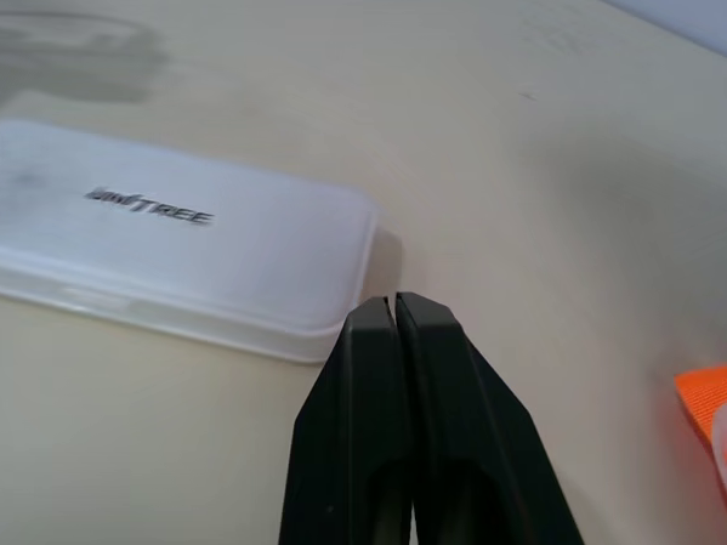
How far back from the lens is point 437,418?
around 6.2 cm
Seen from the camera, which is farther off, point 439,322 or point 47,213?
point 47,213
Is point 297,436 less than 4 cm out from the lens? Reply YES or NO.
NO
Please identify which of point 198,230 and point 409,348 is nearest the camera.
point 409,348
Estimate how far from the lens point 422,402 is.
around 6.5 cm
